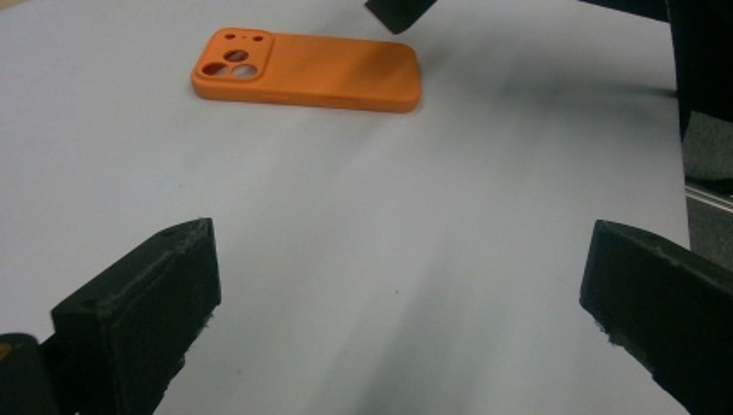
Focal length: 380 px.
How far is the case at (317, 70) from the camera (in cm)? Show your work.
Actual size ≈ 15.0 cm
Edges: (198, 62), (419, 77)
Size in pixels = sqrt((419 - 198)^2 + (77 - 62)^2) = 222 px
Distance from the camera = focal length * actual size / size in pixels = 380 * 15.0 / 222 = 25.7 cm
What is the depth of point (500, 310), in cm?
17.1
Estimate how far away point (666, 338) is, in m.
0.071
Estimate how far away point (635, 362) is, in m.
0.162
